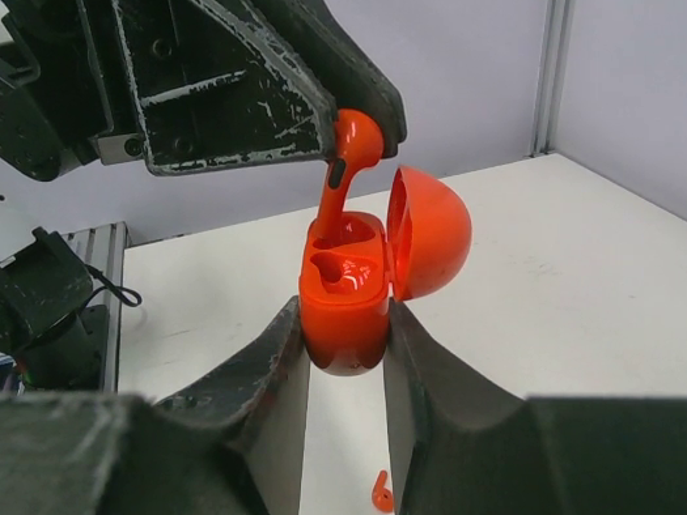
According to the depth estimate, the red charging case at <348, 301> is 11.0 cm from the camera.
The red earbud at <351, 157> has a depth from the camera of 11.8 cm.
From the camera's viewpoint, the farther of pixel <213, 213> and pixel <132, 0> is pixel <213, 213>.
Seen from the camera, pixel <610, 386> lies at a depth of 44.0 cm.
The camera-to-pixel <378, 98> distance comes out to 12.3 cm.
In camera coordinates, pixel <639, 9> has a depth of 66.1 cm.
